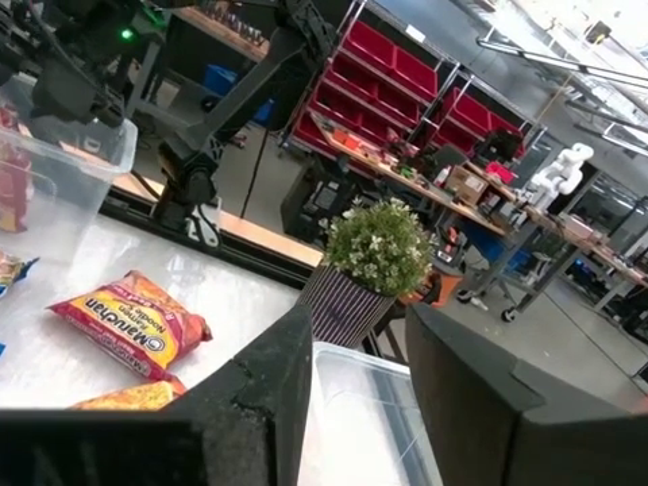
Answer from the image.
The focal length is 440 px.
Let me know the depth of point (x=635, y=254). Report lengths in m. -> Close to 5.02 meters.
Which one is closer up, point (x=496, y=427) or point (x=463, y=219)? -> Point (x=496, y=427), I think.
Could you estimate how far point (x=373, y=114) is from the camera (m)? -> 4.19 meters.
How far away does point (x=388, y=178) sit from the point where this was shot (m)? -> I'd estimate 3.16 meters.
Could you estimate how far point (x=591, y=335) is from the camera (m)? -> About 4.93 meters from the camera.
